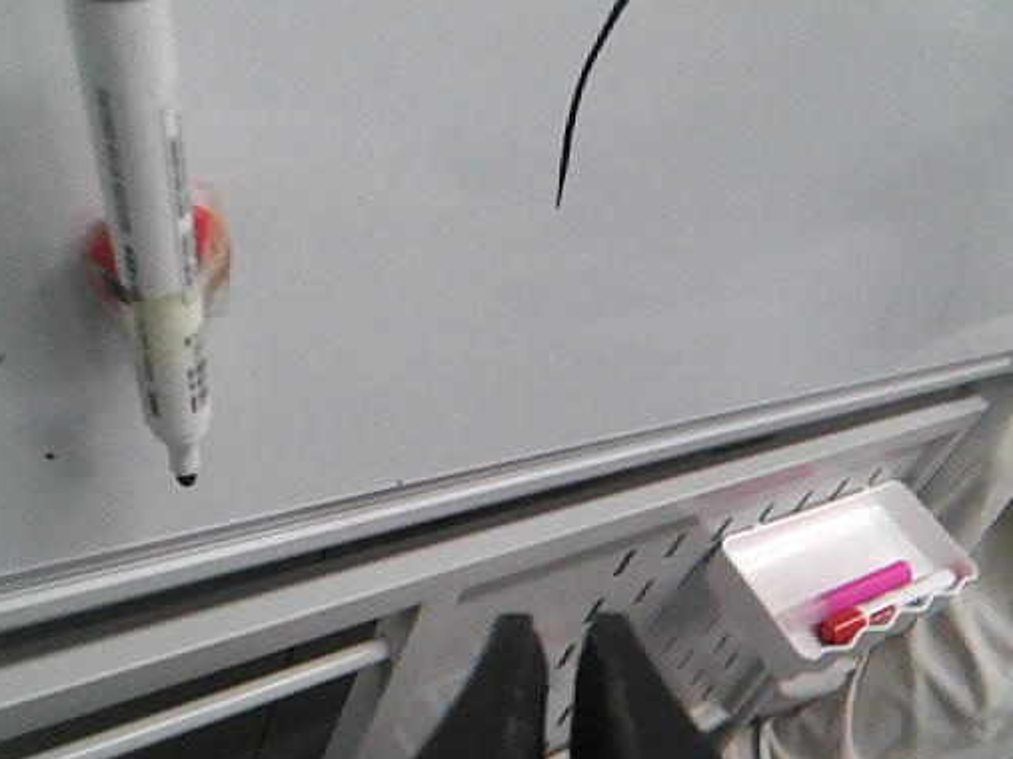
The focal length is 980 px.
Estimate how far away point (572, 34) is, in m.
0.238
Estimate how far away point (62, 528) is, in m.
0.258
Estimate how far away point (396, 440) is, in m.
0.315
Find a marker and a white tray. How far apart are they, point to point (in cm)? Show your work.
Marker: at (118, 10), depth ≈ 15.4 cm
White tray: at (772, 570), depth ≈ 60.4 cm
Difference in the image plane ≈ 25.4 cm
Depth difference = 60.4 - 15.4 = 45.0 cm
Distance = √(difference in the image plane² + depth difference²) = √(25.4² + 45.0²) = 51.7 cm
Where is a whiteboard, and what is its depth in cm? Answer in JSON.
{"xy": [848, 176], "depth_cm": 36.2}
